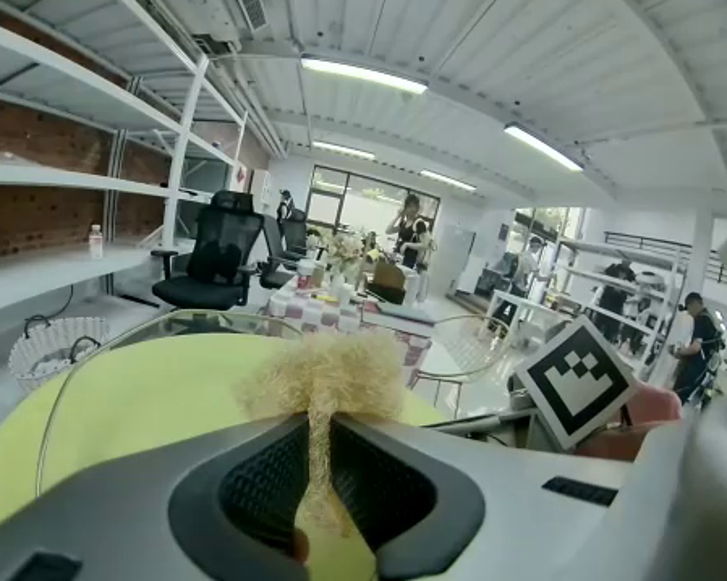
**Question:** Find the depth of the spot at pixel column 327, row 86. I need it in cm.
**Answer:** 278.0 cm

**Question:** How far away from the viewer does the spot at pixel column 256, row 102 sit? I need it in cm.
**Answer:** 273.2 cm

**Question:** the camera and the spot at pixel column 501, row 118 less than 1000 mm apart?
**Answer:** No

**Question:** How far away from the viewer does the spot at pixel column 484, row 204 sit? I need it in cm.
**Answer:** 539.0 cm

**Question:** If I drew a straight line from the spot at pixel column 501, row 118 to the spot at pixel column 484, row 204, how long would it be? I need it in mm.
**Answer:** 3208 mm

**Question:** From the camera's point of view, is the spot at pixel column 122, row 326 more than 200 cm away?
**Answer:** No

